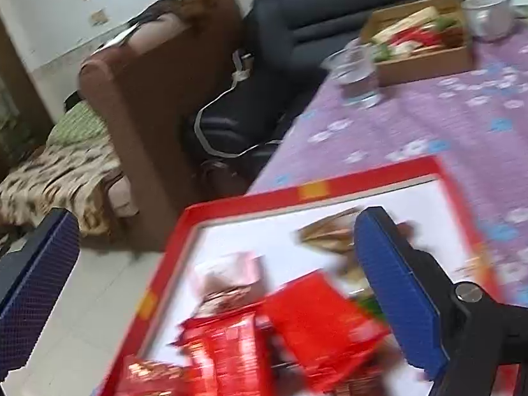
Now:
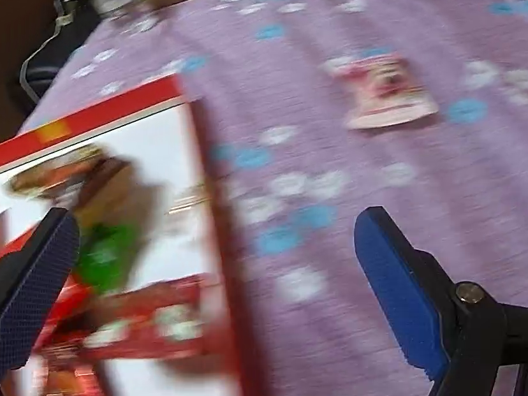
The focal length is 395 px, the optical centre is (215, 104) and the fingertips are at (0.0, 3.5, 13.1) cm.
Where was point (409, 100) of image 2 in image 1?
out of view
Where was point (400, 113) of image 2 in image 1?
out of view
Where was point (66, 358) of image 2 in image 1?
[367, 388]
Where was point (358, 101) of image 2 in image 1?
out of view
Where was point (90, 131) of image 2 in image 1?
[351, 194]
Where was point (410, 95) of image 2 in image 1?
out of view
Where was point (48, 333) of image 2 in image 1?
[354, 366]
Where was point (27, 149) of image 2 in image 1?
[283, 202]
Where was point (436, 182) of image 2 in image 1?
out of view
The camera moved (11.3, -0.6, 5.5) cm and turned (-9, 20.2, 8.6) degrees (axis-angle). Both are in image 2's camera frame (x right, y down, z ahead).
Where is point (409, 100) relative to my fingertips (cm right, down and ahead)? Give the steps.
Same point in image 1: out of view, so can't triangulate
Estimated depth ≈ 22.2 cm
Right of the camera ≈ 11.9 cm
Down from the camera ≈ -0.2 cm
From the fingertips = (right, down, depth) - fingertips = (11.9, -0.2, 22.2) - (0.0, 3.5, 13.1) = (11.9, -3.7, 9.1) cm
Between the fingers? no
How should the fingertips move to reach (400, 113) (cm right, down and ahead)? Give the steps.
Same point in image 1: out of view, so can't triangulate
Estimated depth ≈ 21.9 cm
Right of the camera ≈ 11.1 cm
Down from the camera ≈ 0.5 cm
From the fingertips = (right, down, depth) - fingertips = (11.1, 0.5, 21.9) - (0.0, 3.5, 13.1) = (11.1, -3.0, 8.8) cm
Between the fingers? no
